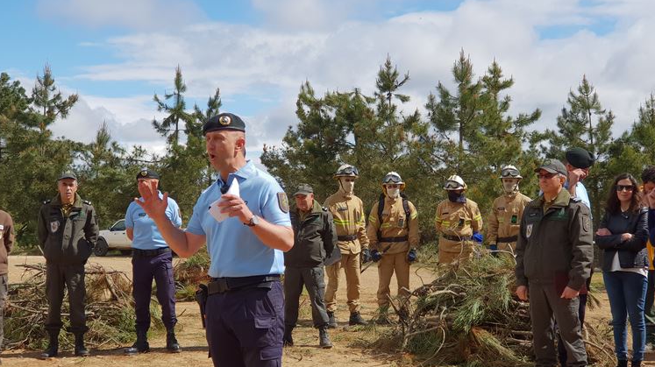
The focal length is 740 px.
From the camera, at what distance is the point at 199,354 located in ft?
27.4

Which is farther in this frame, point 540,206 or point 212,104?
point 212,104

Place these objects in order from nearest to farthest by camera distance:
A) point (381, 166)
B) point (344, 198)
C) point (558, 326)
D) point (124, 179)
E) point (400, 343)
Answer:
point (558, 326) → point (400, 343) → point (344, 198) → point (381, 166) → point (124, 179)

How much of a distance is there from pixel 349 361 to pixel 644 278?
3111mm

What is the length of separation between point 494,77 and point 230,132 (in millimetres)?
21357

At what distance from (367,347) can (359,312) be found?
293 cm

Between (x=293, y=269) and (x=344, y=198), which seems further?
(x=344, y=198)

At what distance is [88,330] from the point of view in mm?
8836

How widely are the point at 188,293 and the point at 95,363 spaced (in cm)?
506

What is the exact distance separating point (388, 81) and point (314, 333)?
53.1 feet

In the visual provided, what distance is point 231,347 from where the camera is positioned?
380 cm

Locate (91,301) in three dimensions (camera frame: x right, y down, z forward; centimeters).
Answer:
(-300, 151, 933)

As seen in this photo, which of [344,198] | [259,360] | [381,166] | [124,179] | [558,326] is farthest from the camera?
[124,179]

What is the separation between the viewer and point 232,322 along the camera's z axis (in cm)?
372

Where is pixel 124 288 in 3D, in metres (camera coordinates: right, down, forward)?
(-2.73, 1.42, 9.89)

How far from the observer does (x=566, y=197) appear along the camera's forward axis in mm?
6059

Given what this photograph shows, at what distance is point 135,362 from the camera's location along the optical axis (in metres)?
7.95

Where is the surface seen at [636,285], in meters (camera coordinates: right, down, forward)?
(2.90, 0.97, 6.94)

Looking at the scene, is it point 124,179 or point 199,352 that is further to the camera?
point 124,179

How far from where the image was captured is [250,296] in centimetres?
375

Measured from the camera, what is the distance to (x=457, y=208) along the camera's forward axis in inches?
410

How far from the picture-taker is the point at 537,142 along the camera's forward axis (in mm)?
24196

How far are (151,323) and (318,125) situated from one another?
16.4 meters
